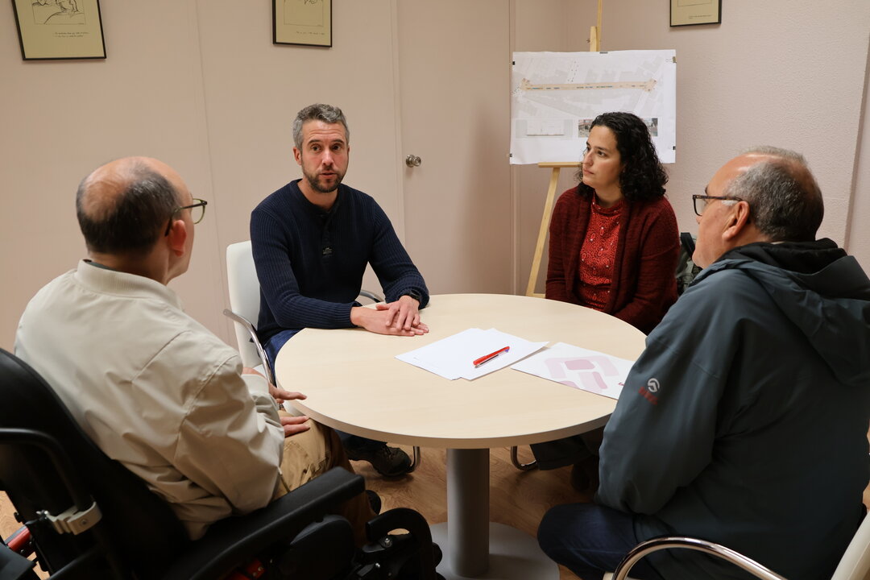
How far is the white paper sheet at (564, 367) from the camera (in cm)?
167.9
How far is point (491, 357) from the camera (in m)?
1.751
